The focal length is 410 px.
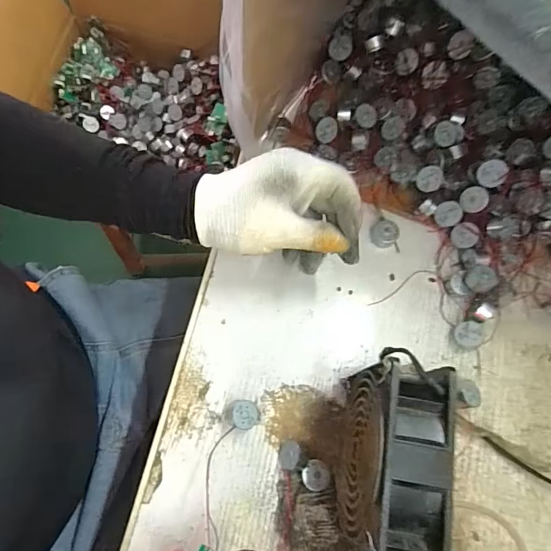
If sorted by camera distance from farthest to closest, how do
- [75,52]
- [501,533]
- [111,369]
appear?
[75,52]
[111,369]
[501,533]

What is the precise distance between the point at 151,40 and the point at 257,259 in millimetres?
522

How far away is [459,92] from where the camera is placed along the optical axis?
438 mm

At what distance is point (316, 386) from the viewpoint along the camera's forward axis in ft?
1.19

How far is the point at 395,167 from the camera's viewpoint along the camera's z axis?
1.364ft

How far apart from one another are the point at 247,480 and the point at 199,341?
0.12 metres

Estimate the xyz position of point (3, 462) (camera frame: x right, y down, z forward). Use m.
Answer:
(-0.230, 0.158, 0.324)

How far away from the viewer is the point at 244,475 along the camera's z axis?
0.33 metres

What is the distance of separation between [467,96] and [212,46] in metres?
0.43

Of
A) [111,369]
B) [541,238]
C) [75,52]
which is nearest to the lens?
[541,238]

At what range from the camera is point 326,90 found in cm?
45.0

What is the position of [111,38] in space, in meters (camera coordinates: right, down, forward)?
(-0.280, -0.400, 0.712)

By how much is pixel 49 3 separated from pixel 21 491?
2.375 feet

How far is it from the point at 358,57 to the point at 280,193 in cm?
22.9

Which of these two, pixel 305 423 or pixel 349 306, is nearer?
pixel 305 423

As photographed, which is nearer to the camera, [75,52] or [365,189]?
[365,189]

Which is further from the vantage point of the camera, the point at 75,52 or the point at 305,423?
the point at 75,52

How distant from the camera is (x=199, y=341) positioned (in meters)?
0.37

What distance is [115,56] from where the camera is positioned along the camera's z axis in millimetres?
726

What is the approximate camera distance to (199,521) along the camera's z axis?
1.042 feet

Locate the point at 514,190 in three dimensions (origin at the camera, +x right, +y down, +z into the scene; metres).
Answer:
(0.221, -0.078, 0.406)

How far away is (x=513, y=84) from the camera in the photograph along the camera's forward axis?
422mm

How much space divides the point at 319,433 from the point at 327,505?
5.7 centimetres
